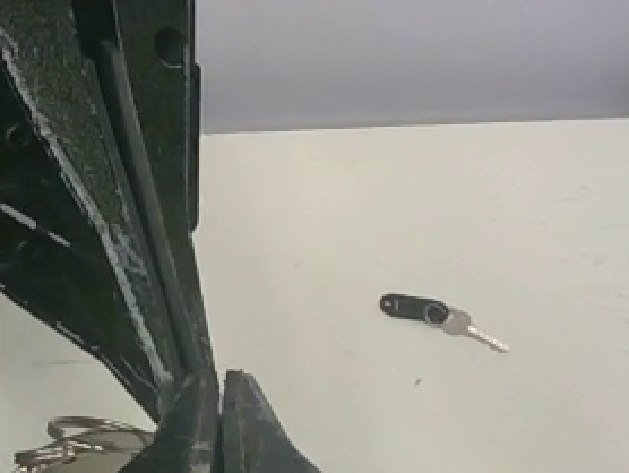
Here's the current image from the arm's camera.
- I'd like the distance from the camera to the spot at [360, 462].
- 52.2 cm
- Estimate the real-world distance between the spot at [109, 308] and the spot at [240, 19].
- 63.6 cm
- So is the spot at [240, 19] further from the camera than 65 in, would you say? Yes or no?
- no
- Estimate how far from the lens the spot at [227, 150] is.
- 75.0 cm
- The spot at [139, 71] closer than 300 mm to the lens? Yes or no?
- yes
